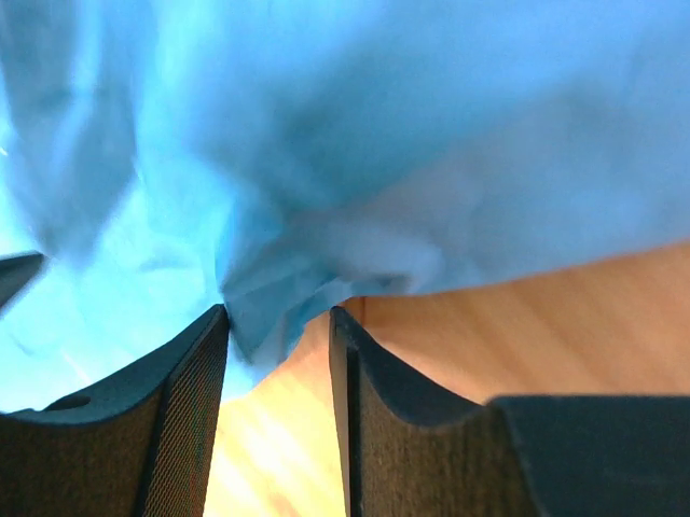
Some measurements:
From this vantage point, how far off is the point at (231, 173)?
13.6 cm
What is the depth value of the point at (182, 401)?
8.6 cm
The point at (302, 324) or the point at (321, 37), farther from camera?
the point at (302, 324)
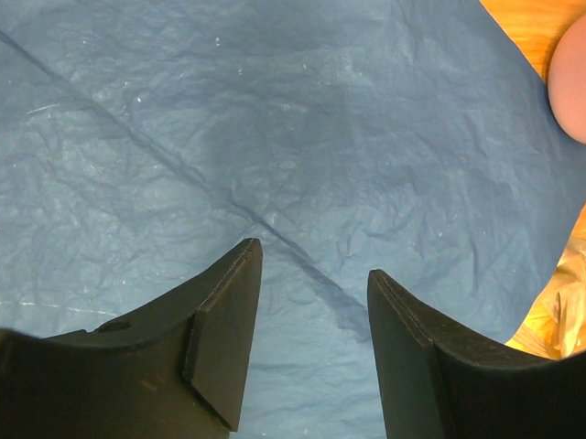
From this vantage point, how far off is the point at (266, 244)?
31.9 cm
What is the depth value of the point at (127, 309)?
30.2 cm
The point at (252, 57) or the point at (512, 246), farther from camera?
the point at (512, 246)
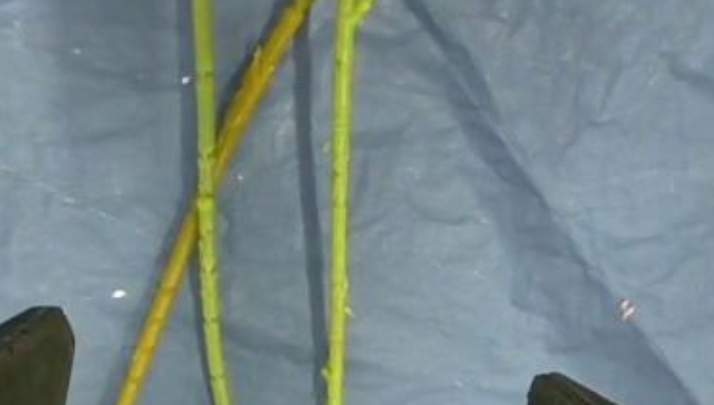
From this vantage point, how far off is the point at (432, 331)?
27.9 cm
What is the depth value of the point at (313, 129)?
24.7 cm
